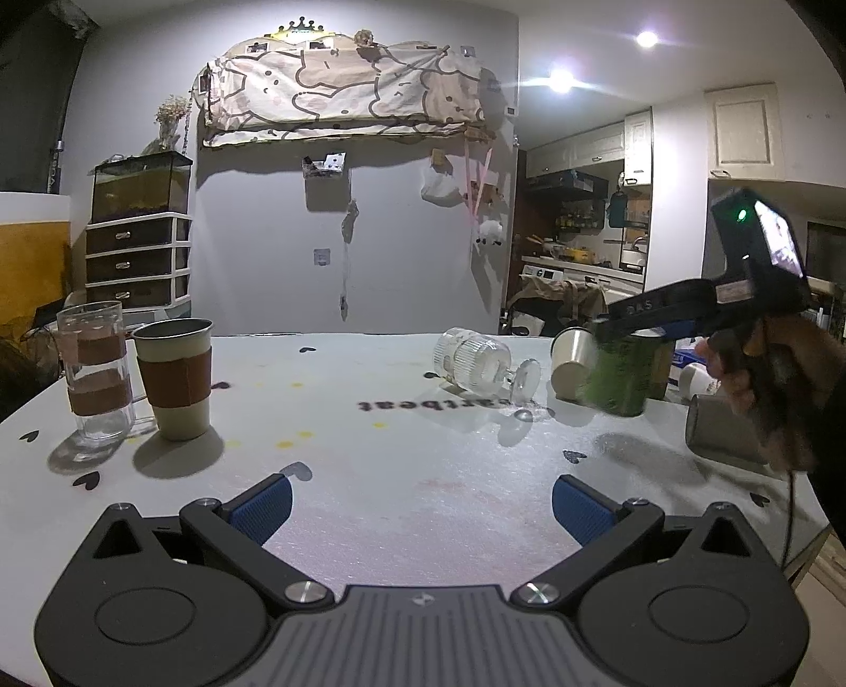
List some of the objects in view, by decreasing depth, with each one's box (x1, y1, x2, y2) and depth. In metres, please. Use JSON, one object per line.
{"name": "white kitchen cabinet", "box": [526, 140, 573, 178], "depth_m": 2.756}
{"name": "black range hood", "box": [526, 170, 609, 201], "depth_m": 2.699}
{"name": "white kitchen cabinet", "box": [565, 123, 625, 168], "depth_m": 2.100}
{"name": "white kitchen cabinet", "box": [624, 110, 652, 186], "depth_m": 1.716}
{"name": "cartoon fabric cover", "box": [201, 34, 484, 147], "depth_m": 0.946}
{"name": "drawer cabinet", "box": [86, 212, 191, 310], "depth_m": 0.898}
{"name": "glass fish tank", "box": [91, 151, 193, 224], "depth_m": 0.857}
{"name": "white cup", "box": [550, 327, 597, 401], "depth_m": 0.487}
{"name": "white cup", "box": [678, 363, 720, 401], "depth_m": 0.484}
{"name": "clear glass cup", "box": [433, 328, 540, 405], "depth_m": 0.455}
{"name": "beige paper cup", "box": [132, 319, 213, 441], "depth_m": 0.288}
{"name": "clear glass cup", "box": [57, 301, 135, 444], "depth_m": 0.265}

